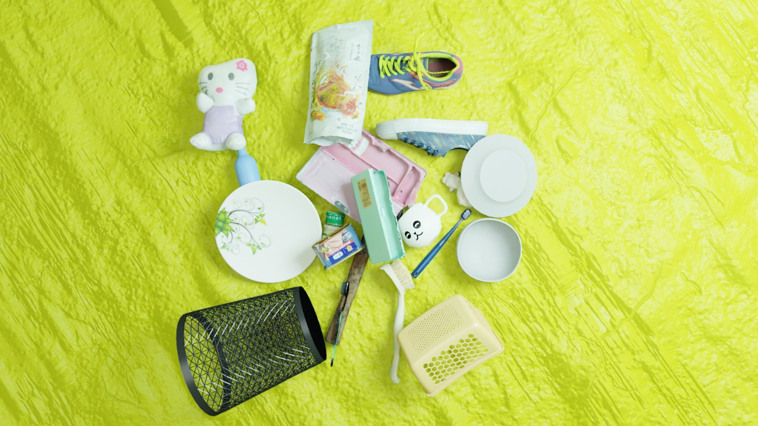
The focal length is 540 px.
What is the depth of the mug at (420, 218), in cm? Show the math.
Edges: (403, 241), (445, 201)
Real size ~ 12.0 cm
Size in pixels = sqrt((445 - 403)**2 + (241 - 201)**2) = 58 px
Distance from the camera = focal length * real size / size in pixels = 540 * 12.0 / 58 = 111.7 cm
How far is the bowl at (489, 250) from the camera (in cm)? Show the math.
Edges: (456, 250), (522, 250)
Real size ~ 13.7 cm
Size in pixels = 522 - 456 = 66 px
Distance from the camera = focal length * real size / size in pixels = 540 * 13.7 / 66 = 112.1 cm
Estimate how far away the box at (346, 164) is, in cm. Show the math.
Edges: (320, 146), (404, 207)
Real size ~ 22.1 cm
Size in pixels = sqrt((404 - 320)**2 + (207 - 146)**2) = 104 px
Distance from the camera = focal length * real size / size in pixels = 540 * 22.1 / 104 = 114.8 cm
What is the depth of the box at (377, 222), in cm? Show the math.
Edges: (366, 169), (388, 261)
Real size ~ 18.9 cm
Size in pixels = sqrt((388 - 366)**2 + (261 - 169)**2) = 95 px
Distance from the camera = focal length * real size / size in pixels = 540 * 18.9 / 95 = 107.4 cm
